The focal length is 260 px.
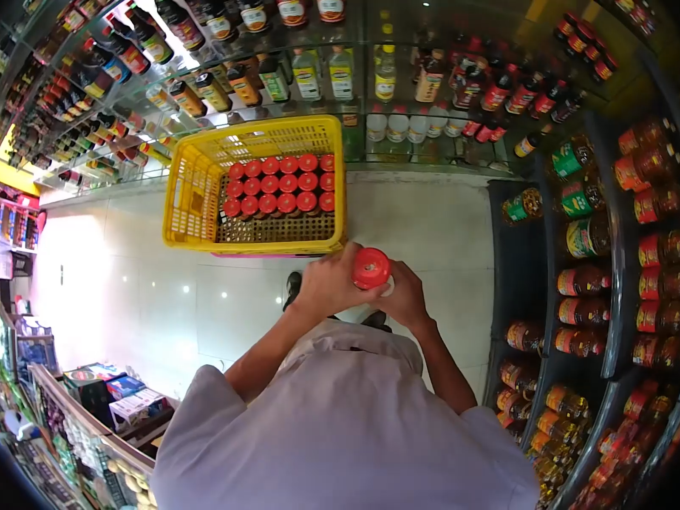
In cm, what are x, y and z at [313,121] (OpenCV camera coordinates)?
(-7.5, -37.0, 66.0)

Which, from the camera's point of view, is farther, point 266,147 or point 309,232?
point 309,232

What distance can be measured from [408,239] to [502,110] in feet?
2.885

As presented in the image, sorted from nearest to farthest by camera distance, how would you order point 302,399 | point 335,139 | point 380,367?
point 302,399, point 380,367, point 335,139

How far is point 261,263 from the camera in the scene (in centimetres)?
151.5

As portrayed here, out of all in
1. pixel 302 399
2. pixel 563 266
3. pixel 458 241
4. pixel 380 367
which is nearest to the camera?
pixel 302 399

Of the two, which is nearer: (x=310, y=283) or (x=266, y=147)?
(x=310, y=283)

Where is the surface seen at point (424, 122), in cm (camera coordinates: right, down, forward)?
(33.0, -50.3, 87.5)

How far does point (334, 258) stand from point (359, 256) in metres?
0.039

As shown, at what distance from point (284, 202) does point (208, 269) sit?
3.255 feet

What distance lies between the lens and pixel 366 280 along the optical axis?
0.401m

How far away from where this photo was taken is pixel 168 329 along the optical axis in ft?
5.223

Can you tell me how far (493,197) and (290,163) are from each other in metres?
1.170

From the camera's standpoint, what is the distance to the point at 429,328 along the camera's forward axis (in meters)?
0.433

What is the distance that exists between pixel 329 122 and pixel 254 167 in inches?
13.26

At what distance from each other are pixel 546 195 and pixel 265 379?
117.9 cm

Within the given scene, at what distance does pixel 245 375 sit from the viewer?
0.360 metres

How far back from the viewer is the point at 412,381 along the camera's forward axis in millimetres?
366

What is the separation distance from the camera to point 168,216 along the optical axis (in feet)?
2.234

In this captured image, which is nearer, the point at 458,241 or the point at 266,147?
the point at 266,147

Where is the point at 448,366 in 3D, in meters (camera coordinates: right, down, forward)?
(0.194, 0.205, 0.412)

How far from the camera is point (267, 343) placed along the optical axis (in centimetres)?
37.1

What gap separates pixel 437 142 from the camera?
47.40 inches
